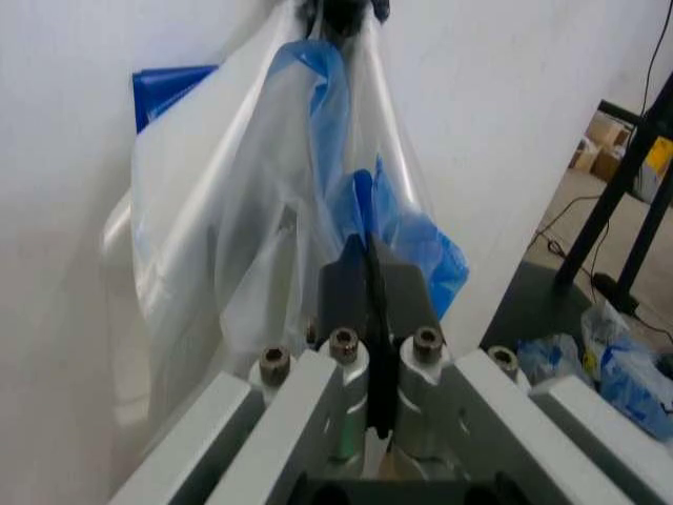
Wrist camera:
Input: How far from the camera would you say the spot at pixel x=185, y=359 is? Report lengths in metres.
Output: Close to 0.224 metres.
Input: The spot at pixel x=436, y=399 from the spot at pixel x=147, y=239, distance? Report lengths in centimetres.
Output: roughly 17.7 centimetres
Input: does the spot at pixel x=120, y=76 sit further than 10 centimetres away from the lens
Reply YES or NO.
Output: YES
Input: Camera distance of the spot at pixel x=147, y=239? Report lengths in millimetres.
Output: Roughly 195 millimetres from the viewpoint.
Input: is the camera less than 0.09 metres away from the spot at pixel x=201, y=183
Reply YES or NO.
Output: NO
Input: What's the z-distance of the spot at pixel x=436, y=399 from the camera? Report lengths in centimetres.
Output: The depth is 8.0 centimetres.
